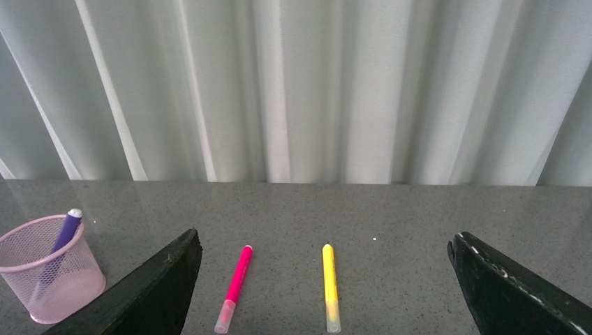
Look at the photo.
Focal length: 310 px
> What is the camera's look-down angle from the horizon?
About 28°.
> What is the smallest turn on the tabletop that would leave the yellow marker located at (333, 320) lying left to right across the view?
About 88°.
